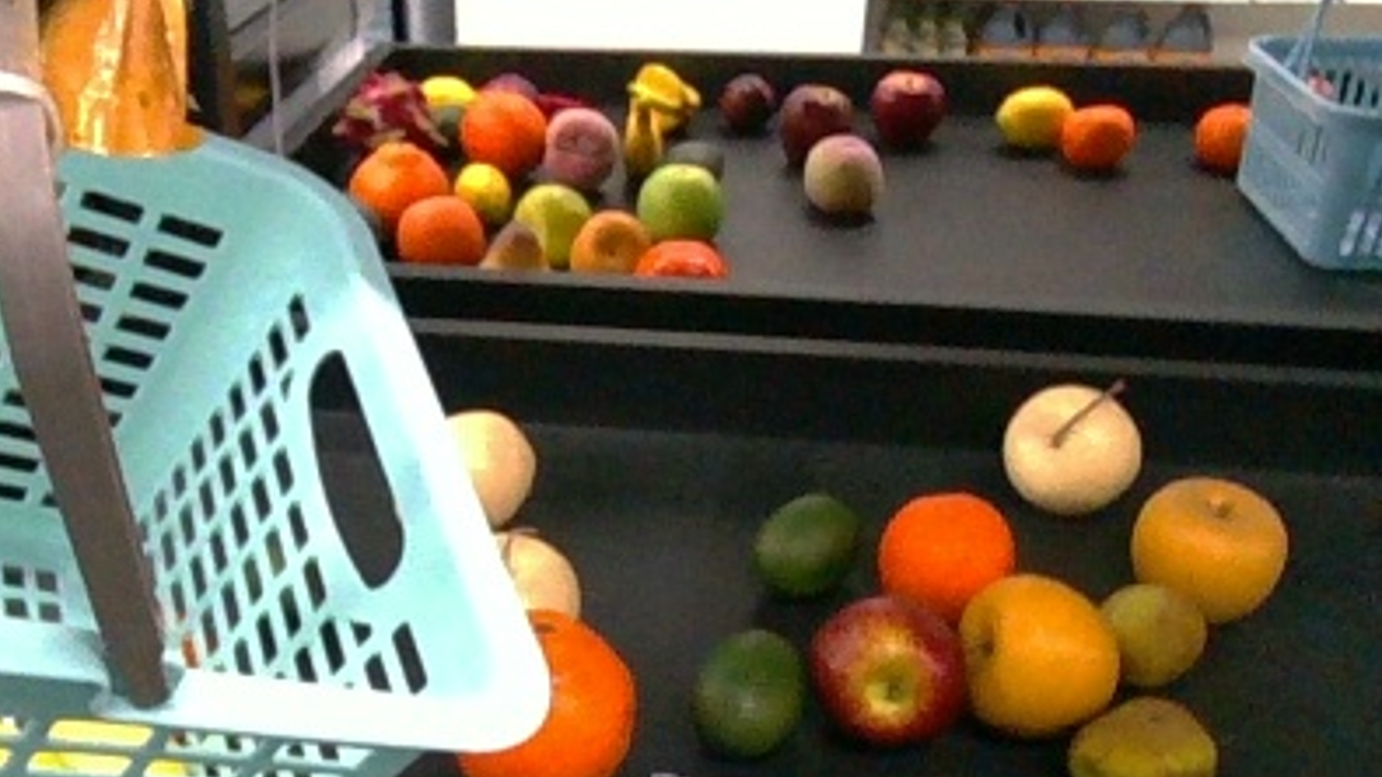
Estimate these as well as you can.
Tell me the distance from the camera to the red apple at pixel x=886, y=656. About 0.734 m
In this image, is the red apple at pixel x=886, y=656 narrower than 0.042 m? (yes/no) No
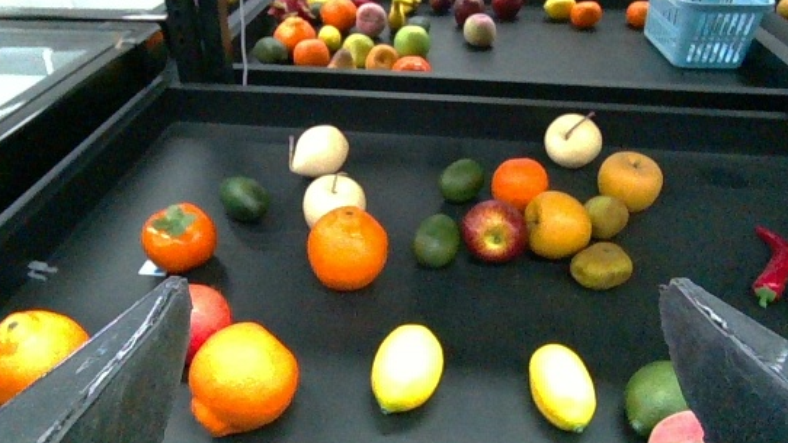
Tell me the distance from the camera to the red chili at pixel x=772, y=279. About 0.725 m
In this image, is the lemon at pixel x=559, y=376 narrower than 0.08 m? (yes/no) Yes
